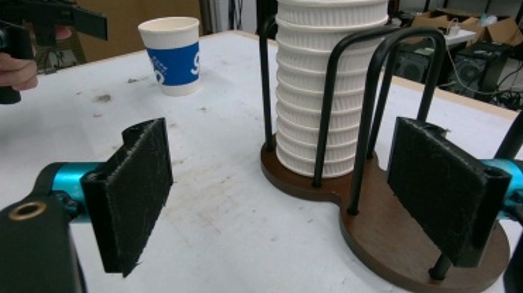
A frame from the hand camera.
(1) What width must the gripper clear to close on the cup?
a. 62 mm
b. 16 mm
c. 124 mm
d. 31 mm
Solution: a
(2) Estimate the distance between the camera and the cup.
a. 204 mm
b. 375 mm
c. 110 mm
d. 60 mm
Solution: b
